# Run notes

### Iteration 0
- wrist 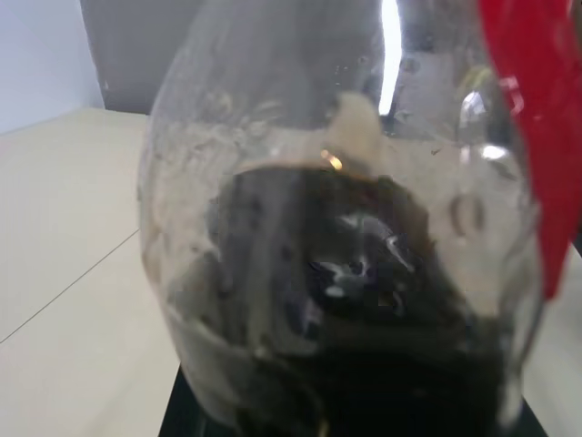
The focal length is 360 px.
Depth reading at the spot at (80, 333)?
~22.6 cm
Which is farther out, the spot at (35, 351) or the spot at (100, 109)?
The spot at (100, 109)
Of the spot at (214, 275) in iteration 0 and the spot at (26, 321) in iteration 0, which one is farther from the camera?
The spot at (26, 321) in iteration 0

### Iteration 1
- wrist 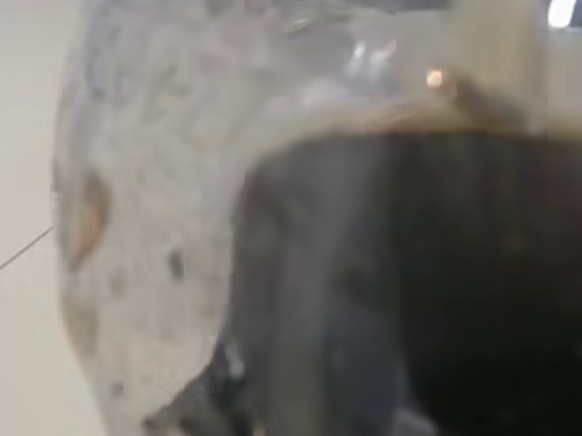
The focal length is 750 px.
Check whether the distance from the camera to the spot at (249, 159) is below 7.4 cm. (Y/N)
N

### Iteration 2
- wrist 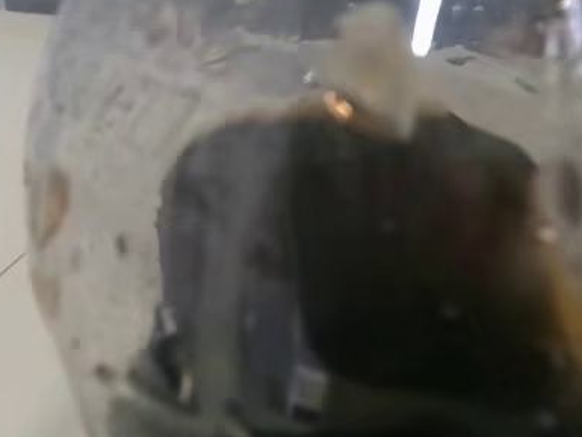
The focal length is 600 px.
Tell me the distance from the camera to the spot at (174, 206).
~15.2 cm
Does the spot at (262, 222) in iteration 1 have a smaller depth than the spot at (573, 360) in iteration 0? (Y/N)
Y

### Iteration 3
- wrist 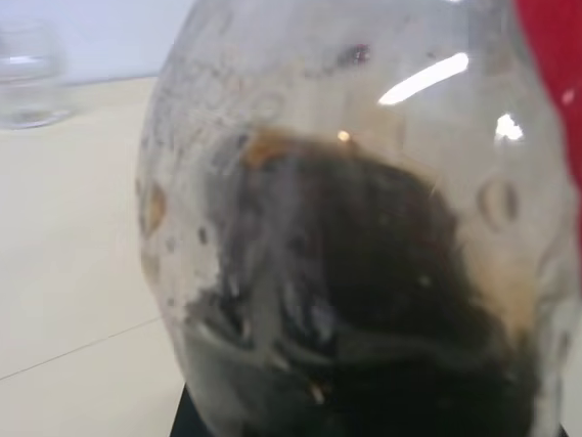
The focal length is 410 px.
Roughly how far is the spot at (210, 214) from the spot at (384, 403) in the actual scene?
~9.5 cm
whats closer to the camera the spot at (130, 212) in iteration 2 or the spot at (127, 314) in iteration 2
The spot at (127, 314) in iteration 2
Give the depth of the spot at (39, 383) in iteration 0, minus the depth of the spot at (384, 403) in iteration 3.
13.1 cm
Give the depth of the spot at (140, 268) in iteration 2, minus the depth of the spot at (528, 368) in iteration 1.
5.7 cm
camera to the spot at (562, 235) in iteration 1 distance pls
~10.7 cm
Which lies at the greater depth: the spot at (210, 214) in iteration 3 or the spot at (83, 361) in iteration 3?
The spot at (83, 361) in iteration 3
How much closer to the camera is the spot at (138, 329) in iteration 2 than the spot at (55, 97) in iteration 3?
23.0 cm
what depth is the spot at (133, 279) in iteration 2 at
~14.8 cm
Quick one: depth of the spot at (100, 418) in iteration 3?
~14.8 cm
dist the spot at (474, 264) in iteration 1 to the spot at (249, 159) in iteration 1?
~6.0 cm
